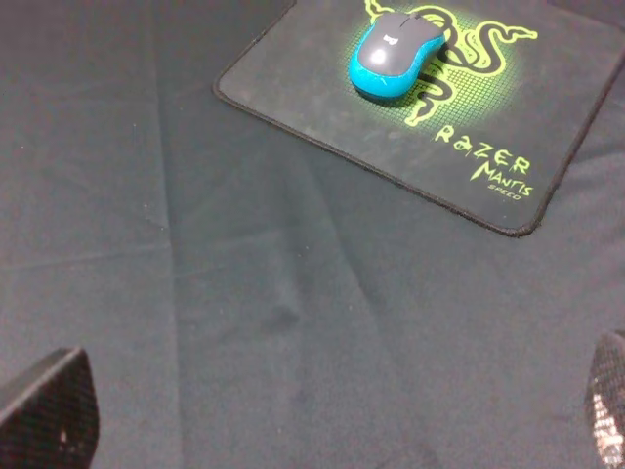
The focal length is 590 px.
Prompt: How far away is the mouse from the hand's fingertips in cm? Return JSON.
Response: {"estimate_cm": 36.5}

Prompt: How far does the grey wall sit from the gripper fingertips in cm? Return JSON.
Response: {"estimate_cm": null}

